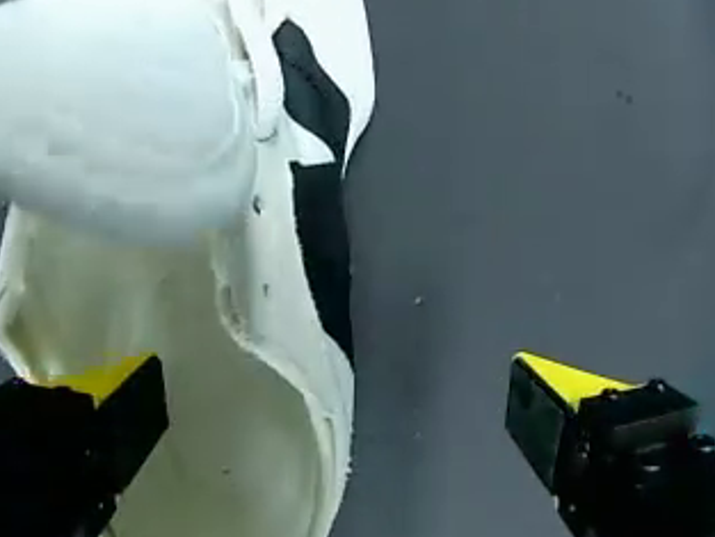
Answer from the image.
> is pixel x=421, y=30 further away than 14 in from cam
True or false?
false
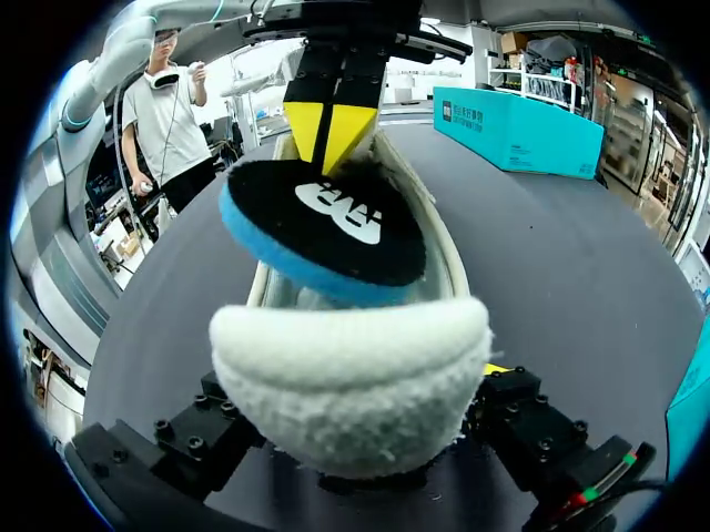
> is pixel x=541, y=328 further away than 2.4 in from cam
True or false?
true
